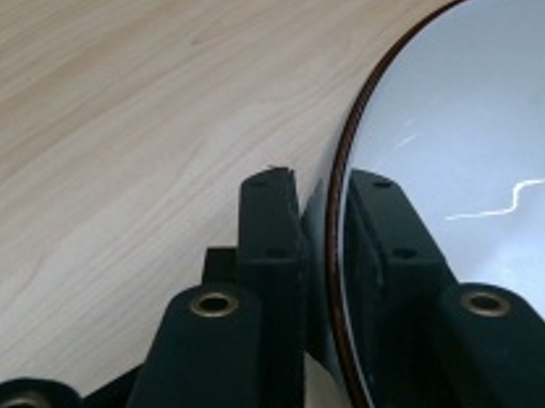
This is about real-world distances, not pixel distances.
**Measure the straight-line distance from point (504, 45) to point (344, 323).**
~99 mm

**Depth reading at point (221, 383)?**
~62 mm

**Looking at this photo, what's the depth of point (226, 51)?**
~377 mm

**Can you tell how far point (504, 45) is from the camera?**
~151 mm

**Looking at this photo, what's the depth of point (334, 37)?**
~382 mm

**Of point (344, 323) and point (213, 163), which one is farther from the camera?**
Point (213, 163)

